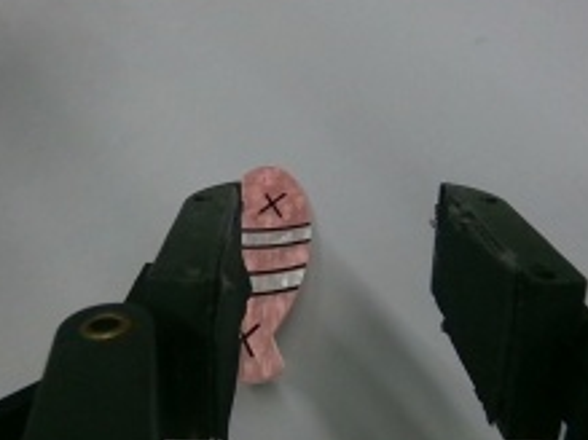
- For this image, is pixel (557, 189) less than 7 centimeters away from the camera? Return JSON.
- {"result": false}
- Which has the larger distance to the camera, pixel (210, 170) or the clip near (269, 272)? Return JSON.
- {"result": "pixel (210, 170)"}
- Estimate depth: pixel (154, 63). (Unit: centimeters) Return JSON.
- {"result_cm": 17.4}
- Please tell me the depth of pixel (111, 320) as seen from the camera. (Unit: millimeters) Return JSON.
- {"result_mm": 70}
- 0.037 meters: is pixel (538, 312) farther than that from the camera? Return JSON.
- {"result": true}
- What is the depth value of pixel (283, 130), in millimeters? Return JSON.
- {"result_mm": 156}
